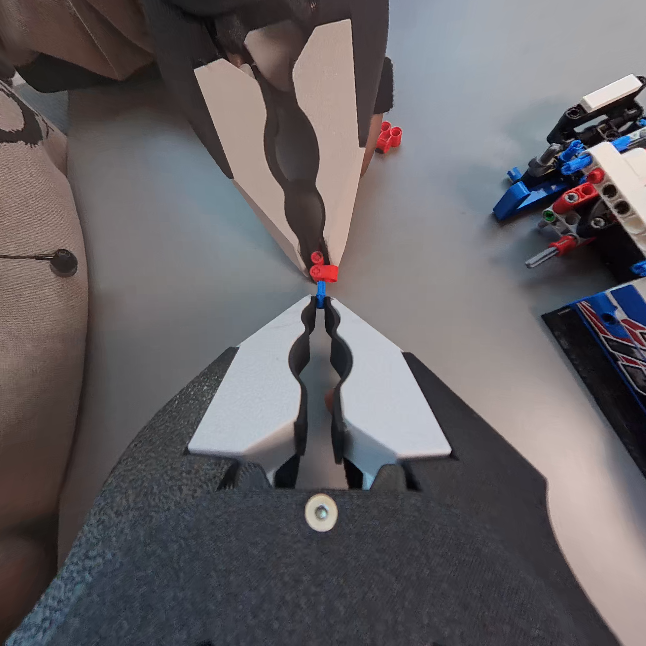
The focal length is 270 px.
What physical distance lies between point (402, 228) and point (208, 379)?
0.455 ft

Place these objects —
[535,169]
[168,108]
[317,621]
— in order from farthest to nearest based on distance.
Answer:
1. [168,108]
2. [535,169]
3. [317,621]

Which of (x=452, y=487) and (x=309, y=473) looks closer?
(x=452, y=487)

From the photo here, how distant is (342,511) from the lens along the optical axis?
50 millimetres

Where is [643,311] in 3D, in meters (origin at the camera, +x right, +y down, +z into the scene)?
(0.127, -0.005, 0.107)

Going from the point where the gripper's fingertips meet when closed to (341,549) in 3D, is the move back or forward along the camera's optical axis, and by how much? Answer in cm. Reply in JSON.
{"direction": "back", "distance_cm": 10.8}

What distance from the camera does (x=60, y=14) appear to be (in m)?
0.17

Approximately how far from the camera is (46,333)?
0.520 ft

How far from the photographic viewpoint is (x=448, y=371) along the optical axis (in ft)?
0.48

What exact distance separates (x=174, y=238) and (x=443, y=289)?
0.592 ft

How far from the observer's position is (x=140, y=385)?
17.5 centimetres

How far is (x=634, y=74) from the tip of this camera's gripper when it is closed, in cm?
22.2

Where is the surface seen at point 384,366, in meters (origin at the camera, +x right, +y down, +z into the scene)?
(0.020, 0.014, 0.088)

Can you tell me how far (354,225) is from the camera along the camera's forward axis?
17.0 cm

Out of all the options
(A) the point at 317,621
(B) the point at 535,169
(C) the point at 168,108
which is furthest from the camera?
(C) the point at 168,108

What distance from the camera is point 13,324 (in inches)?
5.82

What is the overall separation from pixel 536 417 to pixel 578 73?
204 mm

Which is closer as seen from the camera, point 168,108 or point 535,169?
point 535,169

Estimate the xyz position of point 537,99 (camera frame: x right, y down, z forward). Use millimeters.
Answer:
(130, -135, 164)

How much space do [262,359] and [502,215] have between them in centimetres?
15.2

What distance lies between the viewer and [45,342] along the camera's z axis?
0.516 ft

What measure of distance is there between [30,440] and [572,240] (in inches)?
11.88

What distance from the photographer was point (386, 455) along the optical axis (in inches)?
2.56

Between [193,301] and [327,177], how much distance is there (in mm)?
115

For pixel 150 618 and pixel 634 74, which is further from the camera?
pixel 634 74

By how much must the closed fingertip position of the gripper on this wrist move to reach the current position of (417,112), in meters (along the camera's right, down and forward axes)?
(0.061, -0.122, 0.023)

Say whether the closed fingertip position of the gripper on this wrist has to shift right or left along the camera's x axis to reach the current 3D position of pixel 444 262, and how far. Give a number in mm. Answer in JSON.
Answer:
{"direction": "right", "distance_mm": 71}
